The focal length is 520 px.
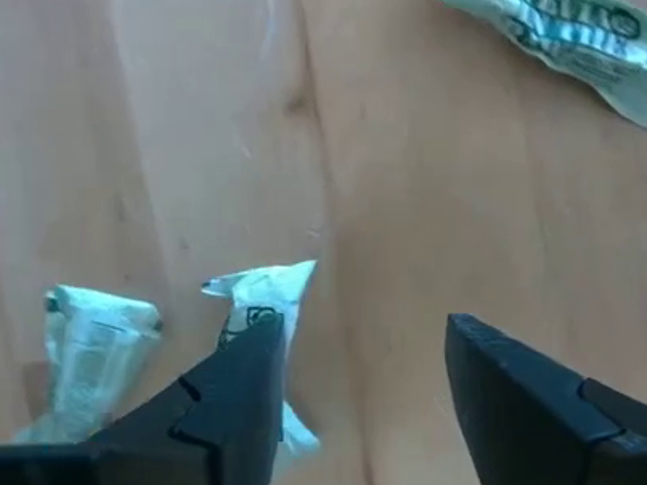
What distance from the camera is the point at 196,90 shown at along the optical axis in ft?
0.411

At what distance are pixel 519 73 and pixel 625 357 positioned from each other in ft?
0.222

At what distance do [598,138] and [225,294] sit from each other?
0.301 feet

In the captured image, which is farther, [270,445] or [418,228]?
[418,228]

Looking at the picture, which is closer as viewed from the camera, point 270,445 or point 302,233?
point 270,445

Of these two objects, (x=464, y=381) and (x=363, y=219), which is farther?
(x=363, y=219)

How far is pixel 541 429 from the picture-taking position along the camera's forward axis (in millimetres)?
70

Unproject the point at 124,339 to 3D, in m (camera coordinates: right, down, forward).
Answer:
(-0.046, 0.023, 0.121)

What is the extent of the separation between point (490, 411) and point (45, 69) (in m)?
0.127

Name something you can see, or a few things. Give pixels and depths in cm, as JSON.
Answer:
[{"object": "crumpled sachet", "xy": [275, 280], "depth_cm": 12.1}]

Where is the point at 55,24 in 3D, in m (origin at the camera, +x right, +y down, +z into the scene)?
(-0.066, -0.053, 0.129)

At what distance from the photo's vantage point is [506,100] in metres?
0.117

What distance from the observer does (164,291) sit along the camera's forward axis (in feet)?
0.417

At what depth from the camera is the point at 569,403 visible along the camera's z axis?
6.9 centimetres

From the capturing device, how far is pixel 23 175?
0.131 m

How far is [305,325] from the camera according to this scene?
123 millimetres

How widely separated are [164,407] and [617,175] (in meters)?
0.104

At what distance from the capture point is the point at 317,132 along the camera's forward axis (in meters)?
0.122
